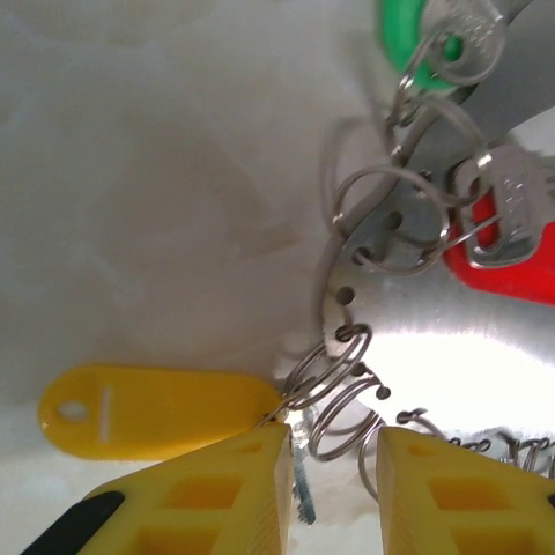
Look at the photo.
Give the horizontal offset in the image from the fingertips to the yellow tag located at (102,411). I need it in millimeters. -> left 47 mm
